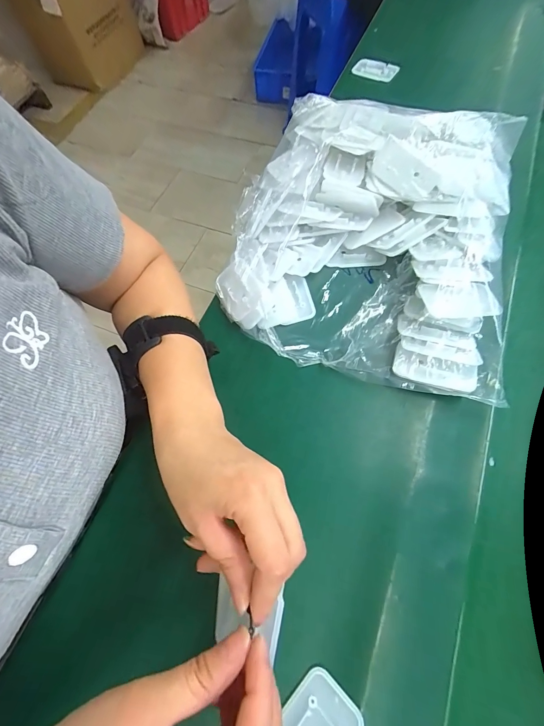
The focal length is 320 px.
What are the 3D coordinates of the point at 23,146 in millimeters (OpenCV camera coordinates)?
(-136, -119, 175)

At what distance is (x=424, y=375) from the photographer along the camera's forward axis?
28.4cm

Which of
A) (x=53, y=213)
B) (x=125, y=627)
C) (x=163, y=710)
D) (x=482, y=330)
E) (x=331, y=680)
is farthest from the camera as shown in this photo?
(x=482, y=330)

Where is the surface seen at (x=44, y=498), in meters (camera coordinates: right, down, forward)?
(-0.121, 0.072, 0.170)

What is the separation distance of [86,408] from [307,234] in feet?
0.932

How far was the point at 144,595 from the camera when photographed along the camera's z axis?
0.254 metres

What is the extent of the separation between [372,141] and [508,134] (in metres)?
0.158

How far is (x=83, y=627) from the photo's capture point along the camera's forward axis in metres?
0.236

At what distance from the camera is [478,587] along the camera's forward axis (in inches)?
9.40

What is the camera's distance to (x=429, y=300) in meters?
0.292

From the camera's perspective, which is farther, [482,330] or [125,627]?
[482,330]

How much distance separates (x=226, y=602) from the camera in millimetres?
213

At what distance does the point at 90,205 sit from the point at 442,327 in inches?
11.68

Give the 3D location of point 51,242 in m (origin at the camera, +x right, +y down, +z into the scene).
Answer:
(-0.135, -0.074, 0.196)

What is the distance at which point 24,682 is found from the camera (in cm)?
21.0

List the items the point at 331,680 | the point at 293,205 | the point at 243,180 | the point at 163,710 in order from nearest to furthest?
the point at 163,710 → the point at 331,680 → the point at 293,205 → the point at 243,180

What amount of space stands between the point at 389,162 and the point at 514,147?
0.162 metres

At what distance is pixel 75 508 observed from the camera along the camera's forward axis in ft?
0.606

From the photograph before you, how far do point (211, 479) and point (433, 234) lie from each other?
309mm

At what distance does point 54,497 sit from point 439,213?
0.396m

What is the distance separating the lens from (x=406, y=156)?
31.1 cm

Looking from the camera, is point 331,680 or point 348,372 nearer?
point 331,680
